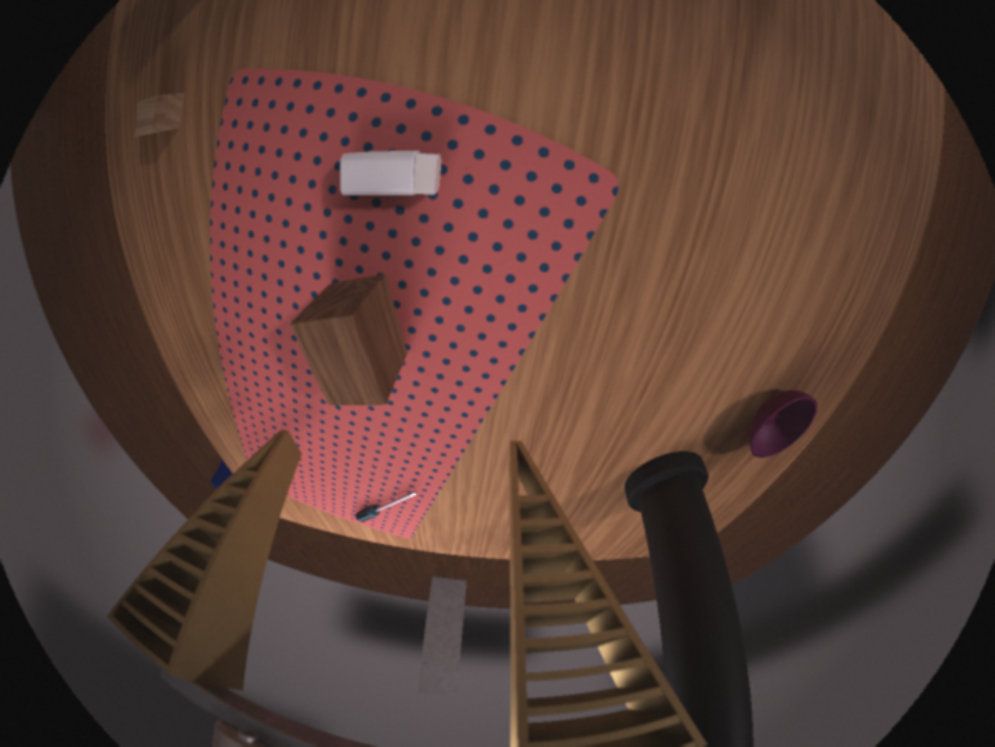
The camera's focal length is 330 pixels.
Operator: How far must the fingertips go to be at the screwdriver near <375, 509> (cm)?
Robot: about 30.7 cm
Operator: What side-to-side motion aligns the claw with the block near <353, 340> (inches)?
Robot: 1.5 in to the left
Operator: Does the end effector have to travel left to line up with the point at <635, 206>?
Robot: no
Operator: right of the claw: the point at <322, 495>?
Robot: no
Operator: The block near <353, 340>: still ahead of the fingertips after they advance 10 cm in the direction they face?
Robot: no
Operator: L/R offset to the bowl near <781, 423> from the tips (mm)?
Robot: 317 mm to the right
